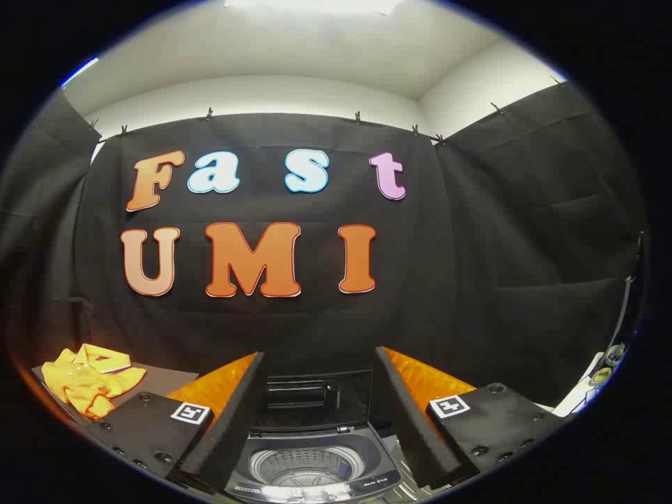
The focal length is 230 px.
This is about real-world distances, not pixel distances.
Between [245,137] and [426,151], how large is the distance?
103.4 cm

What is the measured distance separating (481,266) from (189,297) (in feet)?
4.366

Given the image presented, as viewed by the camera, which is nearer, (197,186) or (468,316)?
(197,186)

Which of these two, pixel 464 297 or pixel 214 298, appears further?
pixel 464 297

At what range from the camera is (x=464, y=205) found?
1.060m

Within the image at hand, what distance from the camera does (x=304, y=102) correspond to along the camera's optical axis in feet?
3.458

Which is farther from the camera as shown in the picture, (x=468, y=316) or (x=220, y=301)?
(x=468, y=316)

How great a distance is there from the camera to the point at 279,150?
911mm

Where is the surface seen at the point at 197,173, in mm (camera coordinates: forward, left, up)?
(793, 601, 403)

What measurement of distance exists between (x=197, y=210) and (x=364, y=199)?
72.2cm

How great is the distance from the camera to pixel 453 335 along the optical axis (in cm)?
103.0

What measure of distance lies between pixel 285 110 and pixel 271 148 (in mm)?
386

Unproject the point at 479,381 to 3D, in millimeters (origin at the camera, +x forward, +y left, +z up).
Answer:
(791, -779, -764)

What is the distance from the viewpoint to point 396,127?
44.57 inches

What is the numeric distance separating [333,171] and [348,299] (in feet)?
2.112

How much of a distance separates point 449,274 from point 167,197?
1.425m

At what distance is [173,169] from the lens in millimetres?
758

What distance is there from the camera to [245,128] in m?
0.878

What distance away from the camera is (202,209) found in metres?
0.785

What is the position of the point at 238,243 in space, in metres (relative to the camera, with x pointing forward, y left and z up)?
(0.806, 0.372, 0.040)

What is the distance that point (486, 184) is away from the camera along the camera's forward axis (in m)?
0.927
